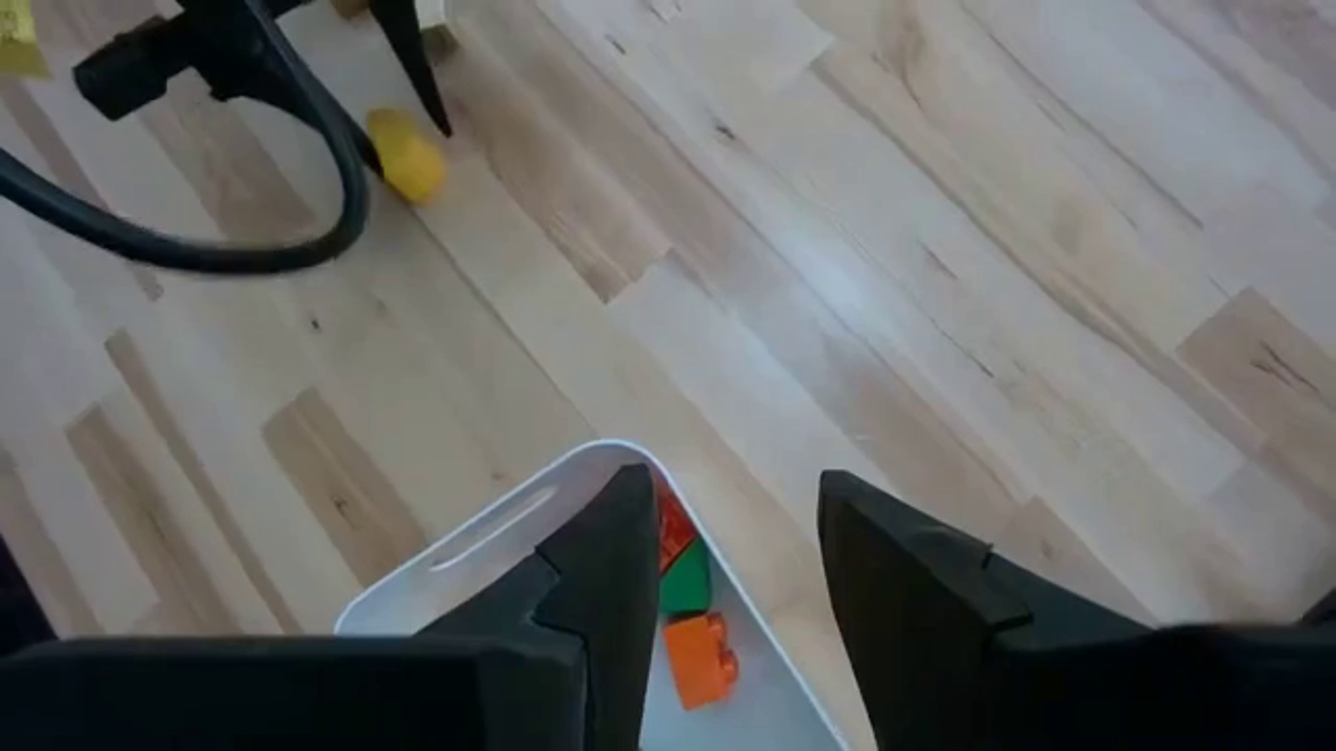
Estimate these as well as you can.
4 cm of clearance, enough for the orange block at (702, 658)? Yes.
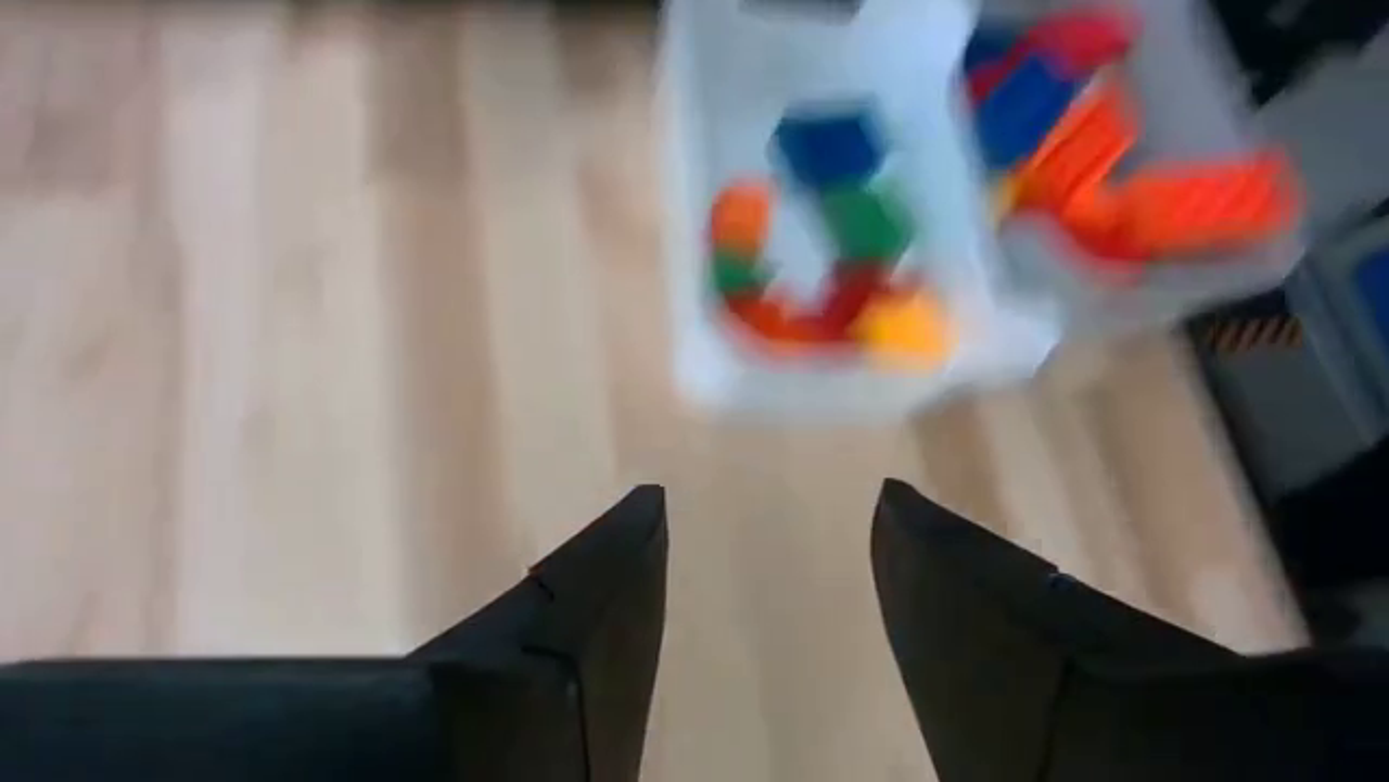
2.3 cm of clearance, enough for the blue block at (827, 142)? No.
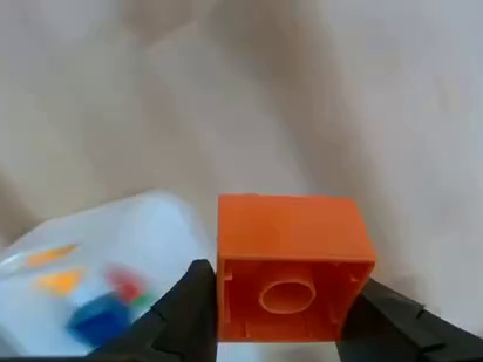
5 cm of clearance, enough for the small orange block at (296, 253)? Yes.
